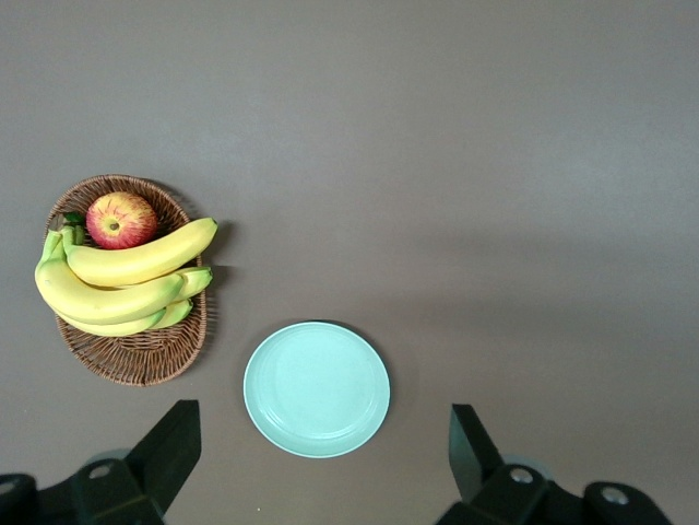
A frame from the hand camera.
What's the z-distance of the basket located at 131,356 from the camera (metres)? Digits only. 0.583
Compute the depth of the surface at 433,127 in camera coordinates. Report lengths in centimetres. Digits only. 52.7
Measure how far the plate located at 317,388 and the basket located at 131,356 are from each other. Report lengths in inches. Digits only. 10.3
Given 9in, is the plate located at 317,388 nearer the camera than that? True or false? false
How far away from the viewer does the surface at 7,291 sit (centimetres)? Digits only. 58.4
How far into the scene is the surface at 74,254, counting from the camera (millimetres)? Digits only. 492
